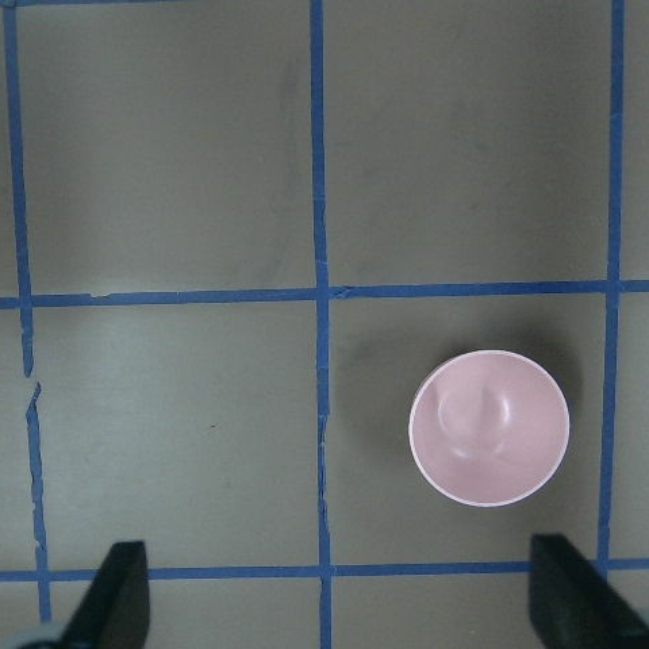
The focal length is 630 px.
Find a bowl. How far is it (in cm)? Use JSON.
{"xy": [488, 422], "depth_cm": 52.5}
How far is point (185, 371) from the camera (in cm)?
52.5
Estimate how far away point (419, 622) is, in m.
0.554
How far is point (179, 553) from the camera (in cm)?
54.6
